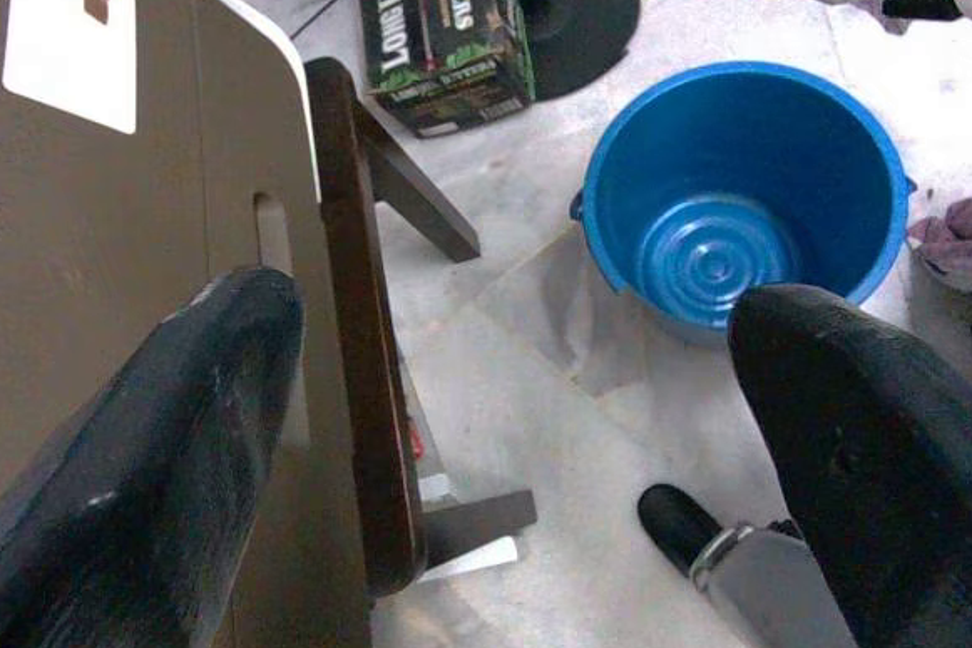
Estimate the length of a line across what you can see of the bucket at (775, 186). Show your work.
True span ≈ 26.5 cm
Endpoints: (588, 243), (895, 150)
Span in the image = √((895 − 588)² + (243 − 150)²) = 321 px
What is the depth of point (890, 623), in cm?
6.7
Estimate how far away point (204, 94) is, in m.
0.327
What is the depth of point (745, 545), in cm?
41.5
